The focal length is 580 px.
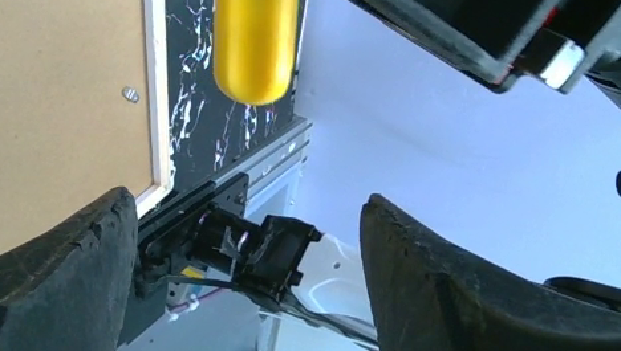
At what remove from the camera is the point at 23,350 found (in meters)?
0.075

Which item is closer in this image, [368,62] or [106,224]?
[106,224]

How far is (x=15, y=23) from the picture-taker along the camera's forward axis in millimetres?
305

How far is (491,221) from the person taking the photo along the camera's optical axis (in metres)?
0.813

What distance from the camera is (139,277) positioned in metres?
0.544

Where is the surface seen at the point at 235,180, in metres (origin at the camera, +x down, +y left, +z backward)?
(0.006, 0.090, -0.679)

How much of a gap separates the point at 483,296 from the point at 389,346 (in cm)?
4.1

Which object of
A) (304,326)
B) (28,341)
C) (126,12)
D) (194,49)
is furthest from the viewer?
(304,326)

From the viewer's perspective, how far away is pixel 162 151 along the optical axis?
1.583 feet

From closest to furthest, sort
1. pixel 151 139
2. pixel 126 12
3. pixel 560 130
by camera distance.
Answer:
1. pixel 126 12
2. pixel 151 139
3. pixel 560 130

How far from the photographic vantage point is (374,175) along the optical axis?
85.5 cm

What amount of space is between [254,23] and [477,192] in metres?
0.733

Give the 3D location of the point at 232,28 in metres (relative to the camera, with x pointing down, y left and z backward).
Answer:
(-0.029, 0.015, -0.111)

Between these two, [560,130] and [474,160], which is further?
[474,160]

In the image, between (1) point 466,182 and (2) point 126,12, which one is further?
(1) point 466,182

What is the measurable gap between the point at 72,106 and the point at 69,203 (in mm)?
75

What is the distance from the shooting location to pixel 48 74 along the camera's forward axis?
0.343 metres

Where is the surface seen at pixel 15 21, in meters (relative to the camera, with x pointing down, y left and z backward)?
(-0.087, 0.168, -0.305)

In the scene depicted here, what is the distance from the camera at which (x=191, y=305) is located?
2.242ft

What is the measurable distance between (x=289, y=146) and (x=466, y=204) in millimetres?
255

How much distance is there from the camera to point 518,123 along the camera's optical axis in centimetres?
74.3

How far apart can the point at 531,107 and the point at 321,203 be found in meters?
0.338

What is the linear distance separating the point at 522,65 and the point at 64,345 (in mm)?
100
